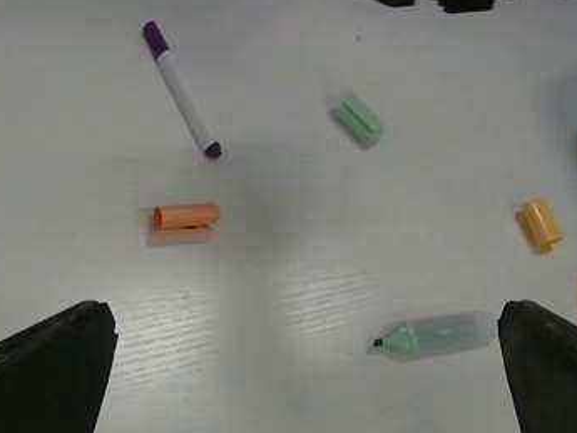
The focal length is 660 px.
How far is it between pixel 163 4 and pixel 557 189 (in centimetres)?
37.6

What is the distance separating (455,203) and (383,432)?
0.674 feet

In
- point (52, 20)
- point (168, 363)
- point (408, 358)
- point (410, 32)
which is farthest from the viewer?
point (410, 32)

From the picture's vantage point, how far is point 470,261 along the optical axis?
1.662ft

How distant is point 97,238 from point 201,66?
169 millimetres

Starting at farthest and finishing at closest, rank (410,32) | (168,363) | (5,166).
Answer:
(410,32)
(5,166)
(168,363)

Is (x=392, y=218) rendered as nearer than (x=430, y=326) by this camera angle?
No

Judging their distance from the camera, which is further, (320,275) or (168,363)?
(320,275)

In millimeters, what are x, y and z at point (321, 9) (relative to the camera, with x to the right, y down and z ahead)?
(31, -185, 591)

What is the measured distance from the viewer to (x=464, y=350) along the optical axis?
464 mm

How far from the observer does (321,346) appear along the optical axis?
42.8cm

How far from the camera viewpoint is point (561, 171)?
598mm

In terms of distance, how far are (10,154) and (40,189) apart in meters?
0.030

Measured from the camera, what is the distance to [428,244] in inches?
19.72

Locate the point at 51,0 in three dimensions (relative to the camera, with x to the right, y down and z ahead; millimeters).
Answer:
(-172, -156, 491)

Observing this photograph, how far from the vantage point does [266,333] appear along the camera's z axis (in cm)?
42.0

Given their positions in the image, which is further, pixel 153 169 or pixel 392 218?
pixel 392 218

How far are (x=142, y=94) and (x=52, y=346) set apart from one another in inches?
14.89

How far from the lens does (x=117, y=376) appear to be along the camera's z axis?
0.376 metres

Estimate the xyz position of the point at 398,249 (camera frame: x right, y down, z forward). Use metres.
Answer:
(0.083, 0.025, 0.488)

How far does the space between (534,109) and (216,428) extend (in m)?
0.441

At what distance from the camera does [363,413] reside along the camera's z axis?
16.30 inches

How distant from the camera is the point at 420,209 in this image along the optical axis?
20.27 inches
